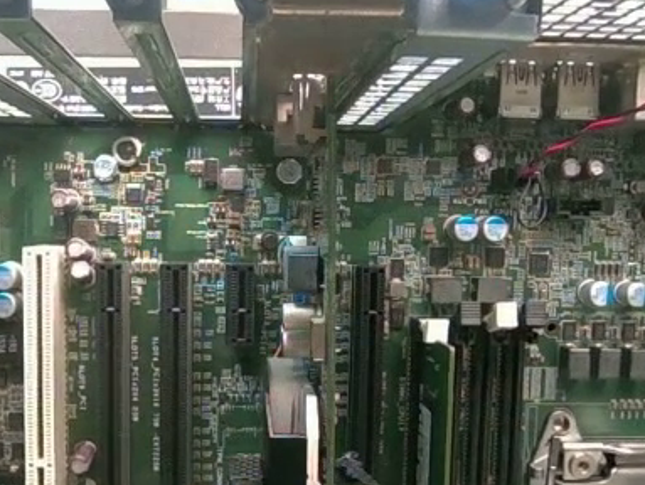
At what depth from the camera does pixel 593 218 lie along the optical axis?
0.227 m

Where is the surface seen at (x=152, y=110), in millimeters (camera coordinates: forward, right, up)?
(191, -50, 38)

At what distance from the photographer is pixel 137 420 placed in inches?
8.21

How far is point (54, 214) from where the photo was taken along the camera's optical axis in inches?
8.08

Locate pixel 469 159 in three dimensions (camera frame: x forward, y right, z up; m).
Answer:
(0.221, 0.047, 0.027)

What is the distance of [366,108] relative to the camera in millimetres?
178

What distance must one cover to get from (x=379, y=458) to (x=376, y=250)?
0.226 ft

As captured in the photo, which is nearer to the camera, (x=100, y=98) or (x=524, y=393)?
(x=100, y=98)

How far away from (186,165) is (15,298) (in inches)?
2.67

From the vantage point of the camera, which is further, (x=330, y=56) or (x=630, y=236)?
(x=630, y=236)

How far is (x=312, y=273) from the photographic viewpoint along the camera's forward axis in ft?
0.577

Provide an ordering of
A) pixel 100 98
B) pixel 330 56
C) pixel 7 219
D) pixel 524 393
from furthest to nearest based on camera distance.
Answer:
pixel 524 393 > pixel 7 219 > pixel 100 98 > pixel 330 56

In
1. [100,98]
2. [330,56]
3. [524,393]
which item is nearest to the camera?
[330,56]

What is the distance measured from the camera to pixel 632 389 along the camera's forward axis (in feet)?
0.754

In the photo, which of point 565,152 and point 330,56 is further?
point 565,152

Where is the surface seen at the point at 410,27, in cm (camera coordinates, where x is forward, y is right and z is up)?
(10.9, 1.4, 3.4)

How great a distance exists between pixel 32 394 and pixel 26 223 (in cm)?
5.4

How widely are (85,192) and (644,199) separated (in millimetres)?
183

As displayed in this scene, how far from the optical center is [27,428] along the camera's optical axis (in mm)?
192

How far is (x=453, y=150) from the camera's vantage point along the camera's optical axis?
221mm

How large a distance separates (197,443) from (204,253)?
63 mm

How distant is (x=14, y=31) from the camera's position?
107mm

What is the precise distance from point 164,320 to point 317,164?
0.230 feet
